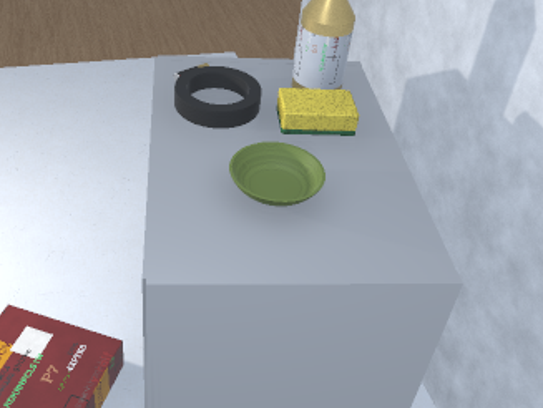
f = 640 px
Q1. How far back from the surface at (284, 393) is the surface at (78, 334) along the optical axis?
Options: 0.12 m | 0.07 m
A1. 0.12 m

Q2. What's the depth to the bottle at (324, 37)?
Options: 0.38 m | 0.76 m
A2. 0.76 m

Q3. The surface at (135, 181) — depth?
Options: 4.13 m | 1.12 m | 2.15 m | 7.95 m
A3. 1.12 m

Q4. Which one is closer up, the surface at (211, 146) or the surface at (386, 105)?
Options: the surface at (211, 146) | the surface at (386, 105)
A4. the surface at (211, 146)

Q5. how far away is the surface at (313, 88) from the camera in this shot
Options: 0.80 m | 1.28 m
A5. 0.80 m

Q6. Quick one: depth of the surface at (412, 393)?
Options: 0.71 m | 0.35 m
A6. 0.71 m

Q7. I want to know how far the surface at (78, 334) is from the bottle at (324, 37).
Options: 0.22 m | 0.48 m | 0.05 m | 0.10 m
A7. 0.48 m

